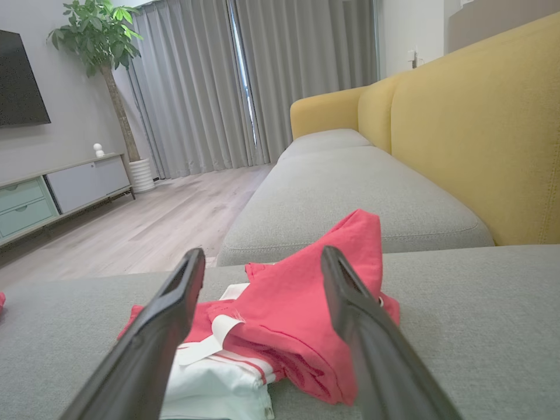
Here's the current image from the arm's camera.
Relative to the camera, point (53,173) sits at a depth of 2.04 m.
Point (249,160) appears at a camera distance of 3.76 m.
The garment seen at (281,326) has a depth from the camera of 0.21 m.
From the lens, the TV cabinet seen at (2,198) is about 1.68 m away.
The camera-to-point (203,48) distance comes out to 3.41 m.
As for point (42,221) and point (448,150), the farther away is point (42,221).
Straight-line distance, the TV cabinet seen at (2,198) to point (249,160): 2.55 m.
